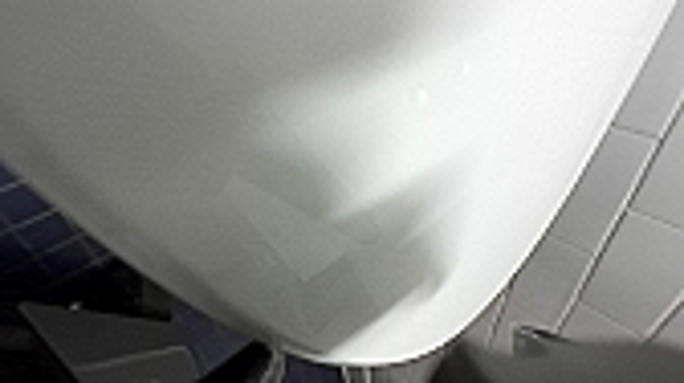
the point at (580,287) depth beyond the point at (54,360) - 12 cm
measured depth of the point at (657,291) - 37 cm
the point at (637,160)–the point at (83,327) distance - 56 cm
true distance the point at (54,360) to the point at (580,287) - 56 cm
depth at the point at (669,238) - 34 cm
